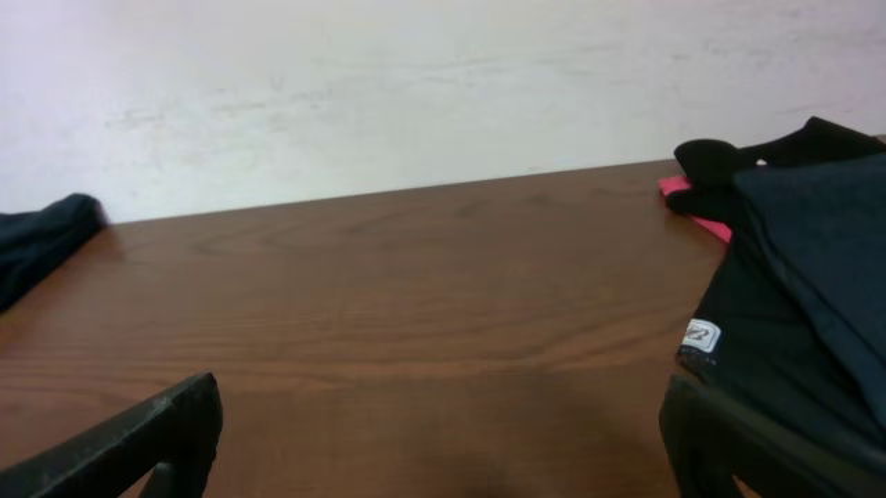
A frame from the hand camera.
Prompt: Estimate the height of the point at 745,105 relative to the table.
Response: 0.060 m

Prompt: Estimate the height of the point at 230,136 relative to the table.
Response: 0.102 m

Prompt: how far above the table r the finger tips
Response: 0.166 m

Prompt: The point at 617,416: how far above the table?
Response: 0.000 m

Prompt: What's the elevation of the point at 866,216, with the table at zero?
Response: 0.039 m

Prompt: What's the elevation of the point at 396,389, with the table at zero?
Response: 0.000 m

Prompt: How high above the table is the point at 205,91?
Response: 0.160 m

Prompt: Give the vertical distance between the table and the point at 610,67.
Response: 0.125 m

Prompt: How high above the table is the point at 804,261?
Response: 0.025 m

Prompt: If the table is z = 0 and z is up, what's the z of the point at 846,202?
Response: 0.043 m

